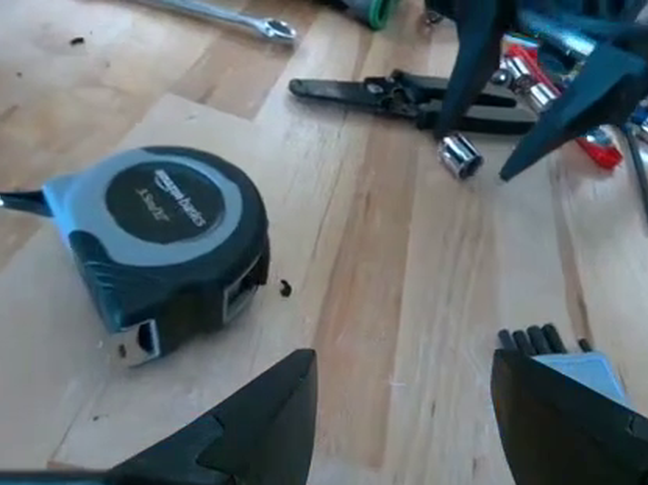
If the gripper pushed the tape measure at pixel <160, 211> sideways away from itself, which way would the tape measure at pixel <160, 211> slide, right or left, from the camera's view?
Left
Reading the objects left to right like words in a sentence, does the pliers at pixel <402, 95> come after or before the tape measure at pixel <160, 211>?
After
If a fog effect that thickens with distance were added to this image, which of the tape measure at pixel <160, 211> or the pliers at pixel <402, 95> would stay more clearly visible?
The tape measure
To bring the camera into contact with one of the tape measure at pixel <160, 211> or the pliers at pixel <402, 95>, which needs more travel?
The pliers
